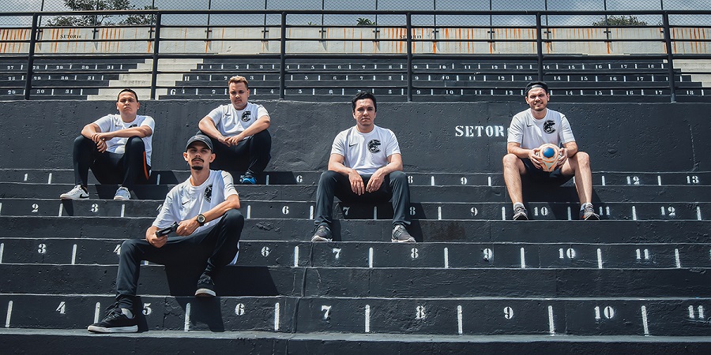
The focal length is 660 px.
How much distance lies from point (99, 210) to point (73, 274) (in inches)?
56.5

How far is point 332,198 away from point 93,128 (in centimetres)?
277

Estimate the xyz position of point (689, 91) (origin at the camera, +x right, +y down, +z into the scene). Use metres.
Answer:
(6.56, -1.70, 13.06)

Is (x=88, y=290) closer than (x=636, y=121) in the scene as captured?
Yes

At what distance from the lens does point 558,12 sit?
8414 mm

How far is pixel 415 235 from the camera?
552cm

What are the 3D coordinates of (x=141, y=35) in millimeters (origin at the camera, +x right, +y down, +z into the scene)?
(-5854, -3885, 18203)

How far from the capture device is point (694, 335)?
4.24 metres

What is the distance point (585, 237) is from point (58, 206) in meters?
4.78

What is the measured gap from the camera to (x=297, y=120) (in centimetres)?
826

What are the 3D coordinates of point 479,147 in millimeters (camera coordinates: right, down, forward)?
(1508, -359, 8055)

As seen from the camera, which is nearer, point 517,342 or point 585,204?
point 517,342

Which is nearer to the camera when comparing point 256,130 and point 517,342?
point 517,342

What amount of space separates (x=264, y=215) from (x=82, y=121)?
3.73m

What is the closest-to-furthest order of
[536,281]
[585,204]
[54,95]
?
[536,281]
[585,204]
[54,95]

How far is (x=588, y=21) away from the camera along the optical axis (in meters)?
13.0

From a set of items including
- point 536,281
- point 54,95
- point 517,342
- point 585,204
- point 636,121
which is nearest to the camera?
point 517,342

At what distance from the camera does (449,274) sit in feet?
15.6

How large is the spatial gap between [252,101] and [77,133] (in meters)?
2.28

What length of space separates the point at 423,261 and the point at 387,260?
0.88 ft

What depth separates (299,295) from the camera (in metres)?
4.69

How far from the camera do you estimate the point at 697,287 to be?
4.70 meters

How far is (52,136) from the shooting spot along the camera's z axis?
844 cm
